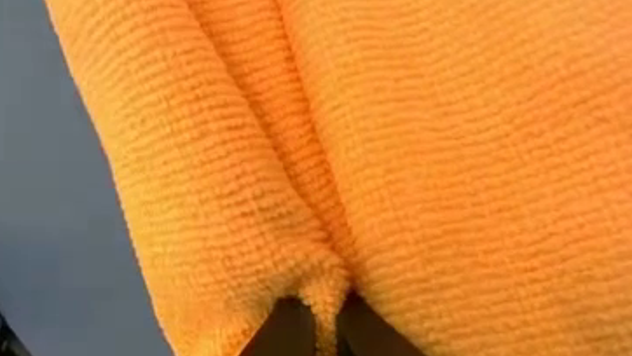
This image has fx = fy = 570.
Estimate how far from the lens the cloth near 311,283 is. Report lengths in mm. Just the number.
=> 99
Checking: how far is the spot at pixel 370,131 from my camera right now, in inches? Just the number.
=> 4.2
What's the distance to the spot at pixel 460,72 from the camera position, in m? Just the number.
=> 0.104
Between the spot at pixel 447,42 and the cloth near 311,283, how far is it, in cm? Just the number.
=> 4.9
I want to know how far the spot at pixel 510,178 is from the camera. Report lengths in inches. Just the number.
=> 3.8
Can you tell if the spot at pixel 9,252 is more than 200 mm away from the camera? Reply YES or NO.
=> NO
